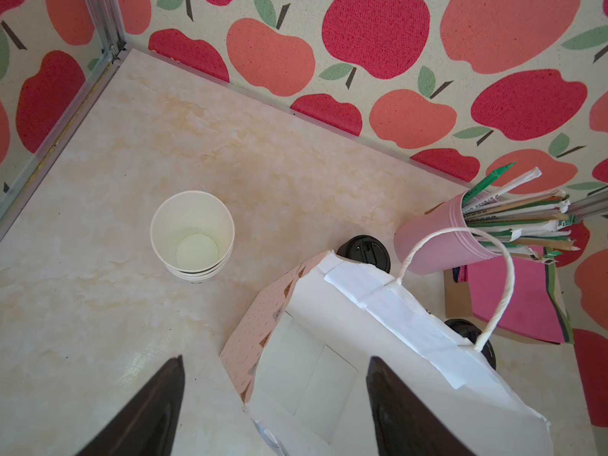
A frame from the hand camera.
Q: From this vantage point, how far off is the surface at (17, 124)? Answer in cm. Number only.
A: 35.6
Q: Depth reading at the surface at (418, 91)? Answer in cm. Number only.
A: 54.0
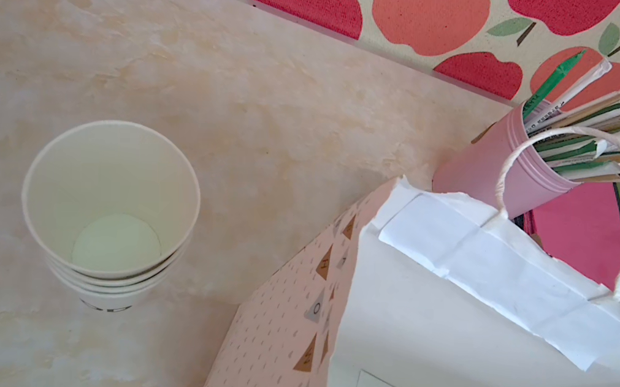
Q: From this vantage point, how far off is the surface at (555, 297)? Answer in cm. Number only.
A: 21.5
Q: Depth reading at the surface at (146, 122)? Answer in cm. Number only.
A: 43.2
